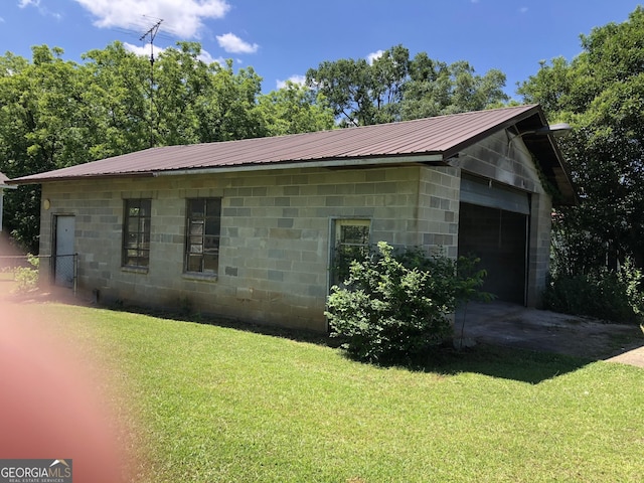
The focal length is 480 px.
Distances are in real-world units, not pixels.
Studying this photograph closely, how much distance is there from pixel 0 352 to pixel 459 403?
19.7 ft

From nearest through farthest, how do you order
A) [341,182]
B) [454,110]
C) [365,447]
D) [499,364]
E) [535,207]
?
1. [365,447]
2. [499,364]
3. [341,182]
4. [535,207]
5. [454,110]

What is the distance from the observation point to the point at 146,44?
19047mm

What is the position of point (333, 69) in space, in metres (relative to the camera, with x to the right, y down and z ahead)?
(1.06, -15.72, 43.56)

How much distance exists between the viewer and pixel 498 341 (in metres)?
8.35

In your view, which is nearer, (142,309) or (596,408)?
(596,408)

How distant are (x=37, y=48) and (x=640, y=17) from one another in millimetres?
26699

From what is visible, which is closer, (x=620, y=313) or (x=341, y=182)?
(x=341, y=182)

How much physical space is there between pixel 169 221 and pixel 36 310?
3226mm

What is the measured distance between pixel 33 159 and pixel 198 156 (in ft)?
54.0

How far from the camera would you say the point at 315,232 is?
27.6 feet

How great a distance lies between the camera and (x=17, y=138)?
2348cm

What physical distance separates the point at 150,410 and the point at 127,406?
0.27 m

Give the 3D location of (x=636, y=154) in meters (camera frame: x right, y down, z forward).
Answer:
(8.43, -2.33, 12.74)

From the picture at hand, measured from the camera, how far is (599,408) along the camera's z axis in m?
4.98

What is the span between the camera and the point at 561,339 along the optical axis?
8.67m

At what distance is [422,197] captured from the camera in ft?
24.3

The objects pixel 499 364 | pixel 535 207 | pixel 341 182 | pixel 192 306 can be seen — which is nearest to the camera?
pixel 499 364

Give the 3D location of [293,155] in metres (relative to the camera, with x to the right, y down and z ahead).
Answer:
(-0.50, -1.51, 8.32)

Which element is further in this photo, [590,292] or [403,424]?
[590,292]

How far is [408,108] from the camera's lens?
37031 millimetres

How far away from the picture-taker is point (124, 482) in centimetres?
313

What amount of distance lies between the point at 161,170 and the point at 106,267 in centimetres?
356
